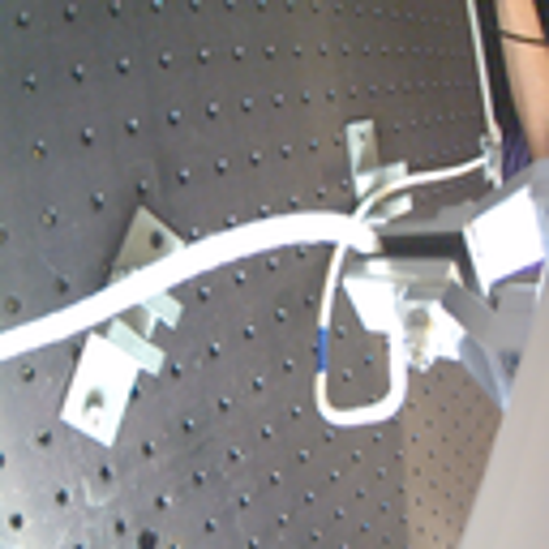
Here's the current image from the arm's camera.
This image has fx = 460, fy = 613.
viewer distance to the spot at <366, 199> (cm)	33
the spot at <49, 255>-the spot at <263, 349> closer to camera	spot at <49, 255>
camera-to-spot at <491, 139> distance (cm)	47
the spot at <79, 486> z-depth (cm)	21
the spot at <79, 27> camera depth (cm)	21
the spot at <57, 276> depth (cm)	20
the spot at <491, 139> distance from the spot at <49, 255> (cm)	45
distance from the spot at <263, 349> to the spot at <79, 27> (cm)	18
